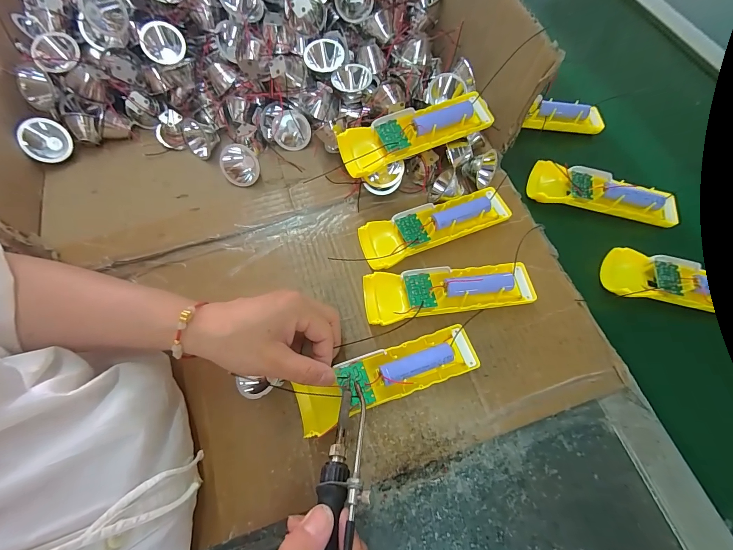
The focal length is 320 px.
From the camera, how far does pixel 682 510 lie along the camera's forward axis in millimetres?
248

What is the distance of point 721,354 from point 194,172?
711 millimetres

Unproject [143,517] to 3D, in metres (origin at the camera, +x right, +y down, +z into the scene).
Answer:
(-0.129, 0.139, 0.187)

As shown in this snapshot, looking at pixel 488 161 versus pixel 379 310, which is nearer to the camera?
pixel 379 310

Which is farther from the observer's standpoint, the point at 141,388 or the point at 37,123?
the point at 37,123

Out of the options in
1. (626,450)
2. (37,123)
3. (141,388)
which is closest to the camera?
(141,388)

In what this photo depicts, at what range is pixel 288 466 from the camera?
0.891 ft

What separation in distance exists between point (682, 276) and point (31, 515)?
0.491 metres

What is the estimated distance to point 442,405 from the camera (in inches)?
11.26

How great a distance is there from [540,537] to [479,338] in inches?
6.14

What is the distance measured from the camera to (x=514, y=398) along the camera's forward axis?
0.284 meters

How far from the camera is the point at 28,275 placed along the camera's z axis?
233 millimetres

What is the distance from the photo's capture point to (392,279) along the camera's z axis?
311 millimetres

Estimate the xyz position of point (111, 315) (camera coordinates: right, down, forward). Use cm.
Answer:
(-17.7, 2.8, 22.6)

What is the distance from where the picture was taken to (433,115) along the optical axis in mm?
322

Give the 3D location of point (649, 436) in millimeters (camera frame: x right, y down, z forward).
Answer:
(235, 134, 269)

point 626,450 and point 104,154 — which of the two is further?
point 104,154

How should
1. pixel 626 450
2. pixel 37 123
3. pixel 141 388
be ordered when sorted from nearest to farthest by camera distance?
pixel 141 388
pixel 626 450
pixel 37 123

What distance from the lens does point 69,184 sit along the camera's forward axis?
0.342 m

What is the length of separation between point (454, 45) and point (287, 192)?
261mm

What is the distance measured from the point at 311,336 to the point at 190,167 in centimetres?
25.4

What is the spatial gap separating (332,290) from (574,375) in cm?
23.4

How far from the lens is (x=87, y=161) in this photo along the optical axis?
0.356 m
